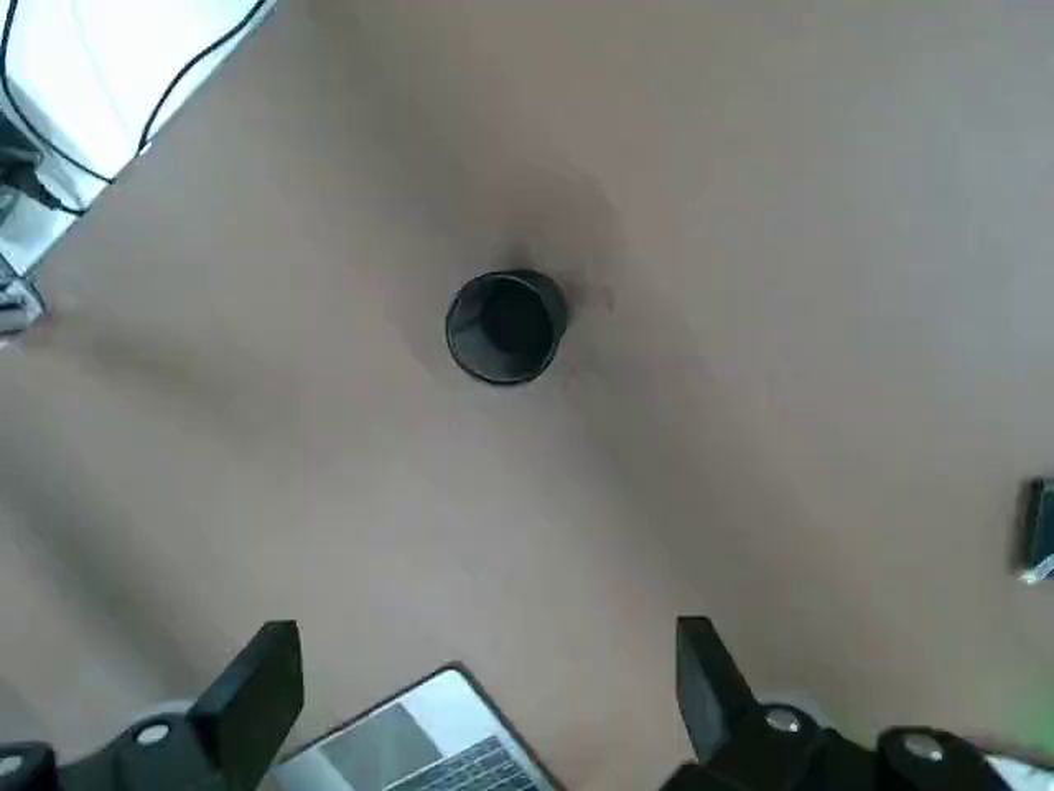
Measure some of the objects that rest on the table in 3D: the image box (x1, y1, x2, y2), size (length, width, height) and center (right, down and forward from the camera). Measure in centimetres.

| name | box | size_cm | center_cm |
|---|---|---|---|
| black cup | [446, 270, 568, 386] | [9.3, 9.0, 8.5] | [-1.4, -6.5, 54.3] |

